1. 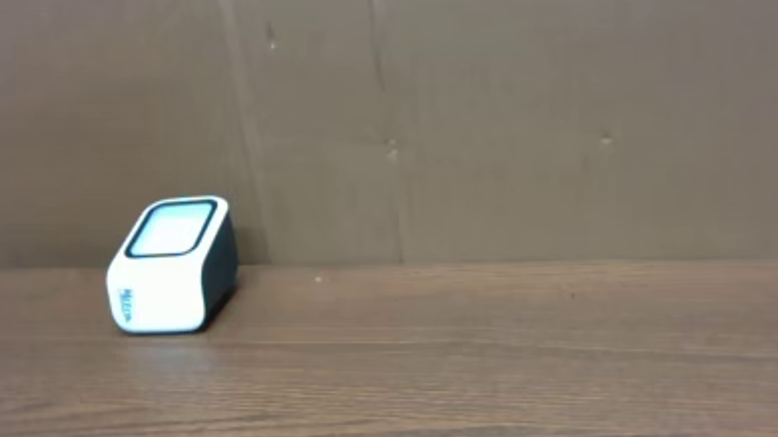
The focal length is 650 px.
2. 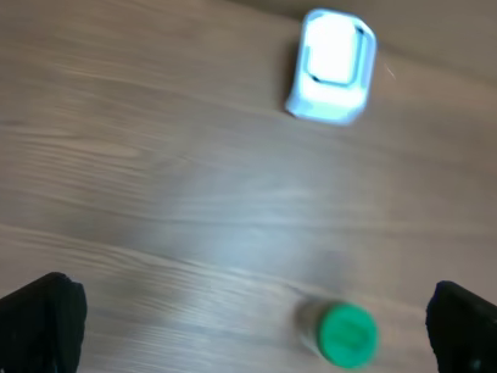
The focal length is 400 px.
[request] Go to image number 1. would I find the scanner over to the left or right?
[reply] Left.
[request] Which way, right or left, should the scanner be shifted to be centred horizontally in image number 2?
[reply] Left.
